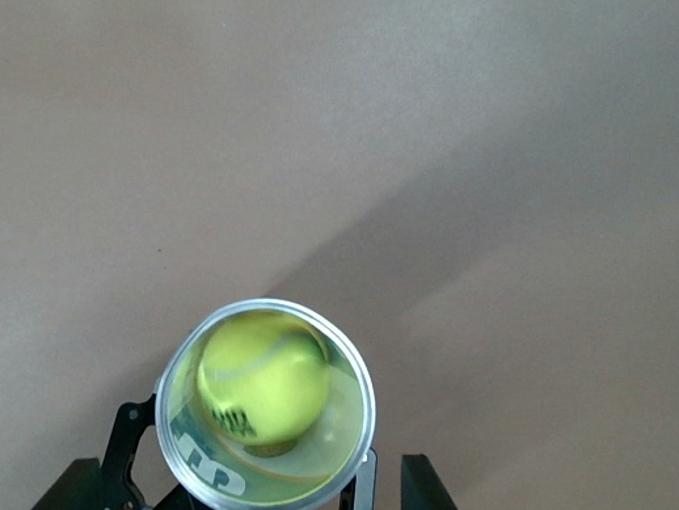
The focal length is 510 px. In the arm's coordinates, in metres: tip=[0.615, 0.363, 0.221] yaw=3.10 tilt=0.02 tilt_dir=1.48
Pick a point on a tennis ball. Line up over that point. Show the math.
Tennis ball: pixel (264, 369)
Spot straight below the gripper: (254, 448)
Gap right in the image ≈ 0.004 m
Gap up in the image ≈ 0.029 m
Image right, in the arm's axes = (cos(yaw), sin(yaw)) = (cos(3.10), sin(3.10)) = (-0.999, 0.042)
Image up, in the arm's axes = (-sin(yaw), cos(yaw)) = (-0.042, -0.999)
Move = gap right × image right + gap up × image up = 0.004 × (-0.999, 0.042) + 0.029 × (-0.042, -0.999) = (-0.005, -0.029) m
New position = tip + move = (0.615, 0.363) + (-0.005, -0.029) = (0.610, 0.334) m
Length of the move = √((-0.005)² + (-0.029)²) = 0.029 m
Lined up before moving (within 0.02 m)? 0.029 ≥ 0.02, so no
